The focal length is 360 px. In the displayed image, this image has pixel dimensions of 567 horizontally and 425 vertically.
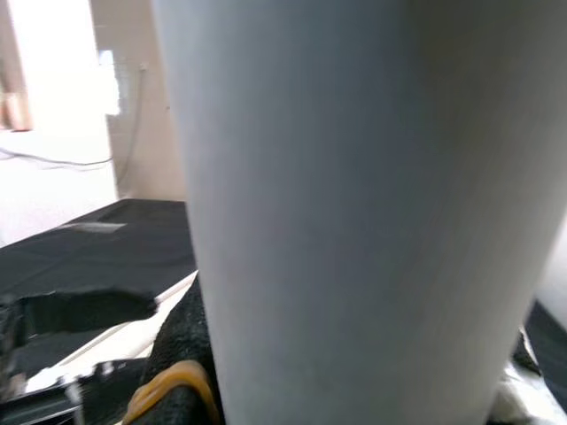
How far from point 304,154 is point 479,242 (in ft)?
0.088

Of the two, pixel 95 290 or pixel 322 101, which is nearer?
pixel 322 101

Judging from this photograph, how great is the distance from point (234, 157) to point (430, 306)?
35 millimetres

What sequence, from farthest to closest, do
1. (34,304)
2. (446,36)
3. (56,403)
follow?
(34,304), (56,403), (446,36)

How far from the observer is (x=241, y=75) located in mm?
45

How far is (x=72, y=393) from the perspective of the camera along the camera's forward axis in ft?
0.439

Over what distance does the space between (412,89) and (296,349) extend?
0.040 metres

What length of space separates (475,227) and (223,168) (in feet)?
0.115

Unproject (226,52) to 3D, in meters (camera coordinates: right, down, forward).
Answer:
(-0.007, -0.019, 0.045)

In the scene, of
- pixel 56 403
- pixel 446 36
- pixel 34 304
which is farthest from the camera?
pixel 34 304

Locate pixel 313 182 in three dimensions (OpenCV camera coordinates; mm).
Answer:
(4, -3, 46)

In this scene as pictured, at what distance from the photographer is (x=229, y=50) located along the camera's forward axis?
4.4cm

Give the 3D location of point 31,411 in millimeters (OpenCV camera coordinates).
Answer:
(-90, 72, 127)

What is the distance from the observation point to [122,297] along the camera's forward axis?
207 millimetres

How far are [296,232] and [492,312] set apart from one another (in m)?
0.034

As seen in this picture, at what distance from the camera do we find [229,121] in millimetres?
48

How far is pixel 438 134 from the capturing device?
0.042 metres

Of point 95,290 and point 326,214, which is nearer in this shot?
point 326,214

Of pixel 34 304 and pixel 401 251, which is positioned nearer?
pixel 401 251

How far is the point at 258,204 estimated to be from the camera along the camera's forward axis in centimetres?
4.9

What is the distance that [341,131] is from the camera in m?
0.042

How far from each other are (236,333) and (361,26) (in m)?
0.049

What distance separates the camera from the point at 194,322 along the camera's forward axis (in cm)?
6.7
